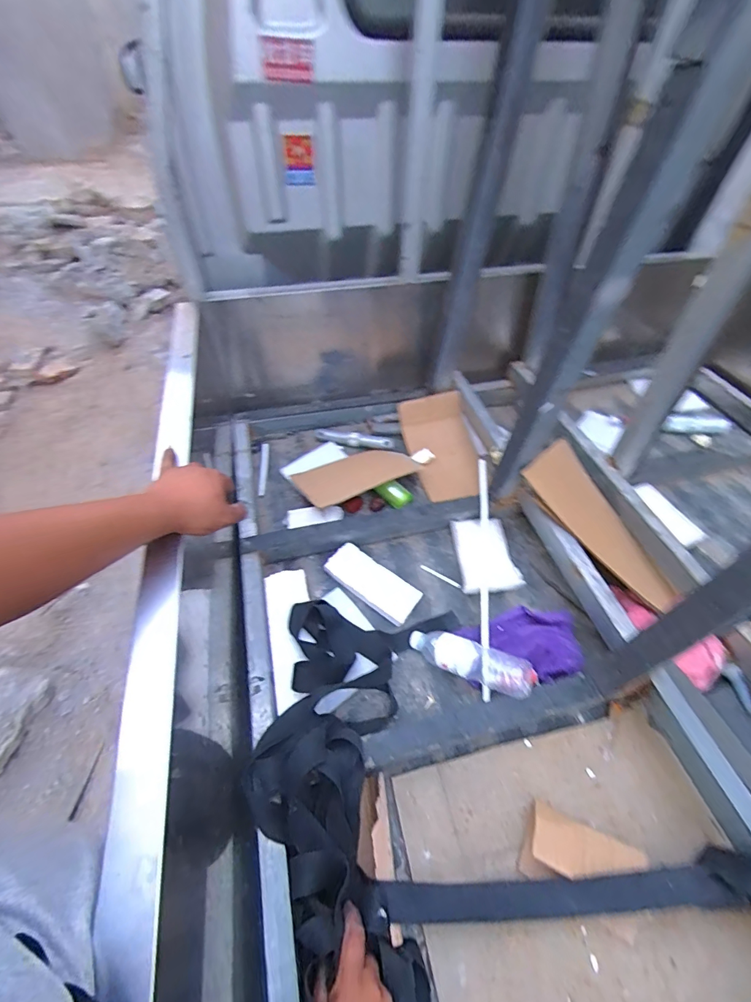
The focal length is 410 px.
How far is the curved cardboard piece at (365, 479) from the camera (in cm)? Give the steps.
Endpoints: (302, 495), (413, 458)
Physical size ≈ 29.3 cm
Size in pixels = sqrt((413 - 302)^2 + (495 - 458)^2) = 117 px
Depth = focal length * physical size / size in pixels = 410 * 29.3 / 117 = 102.7 cm
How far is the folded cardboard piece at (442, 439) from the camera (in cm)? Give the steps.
Endpoints: (425, 396), (456, 500)
Physical size ≈ 30.6 cm
Size in pixels = sqrt((456 - 425)^2 + (500 - 396)^2) = 109 px
Depth = focal length * physical size / size in pixels = 410 * 30.6 / 109 = 115.1 cm
